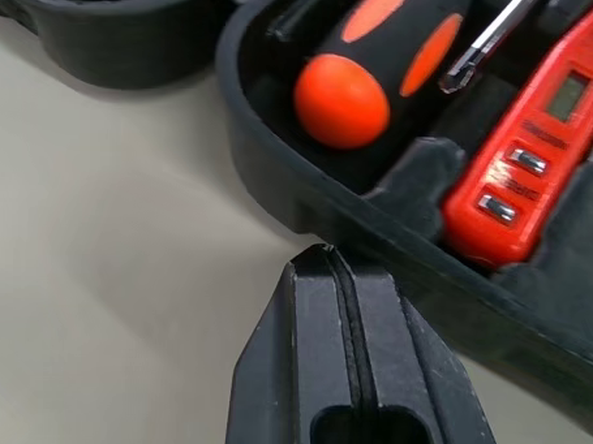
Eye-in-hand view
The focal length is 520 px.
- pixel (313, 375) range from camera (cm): 6
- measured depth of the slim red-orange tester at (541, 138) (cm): 11
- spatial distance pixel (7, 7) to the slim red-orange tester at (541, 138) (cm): 12
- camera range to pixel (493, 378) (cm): 10
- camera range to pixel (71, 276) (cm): 10
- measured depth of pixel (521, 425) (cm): 10
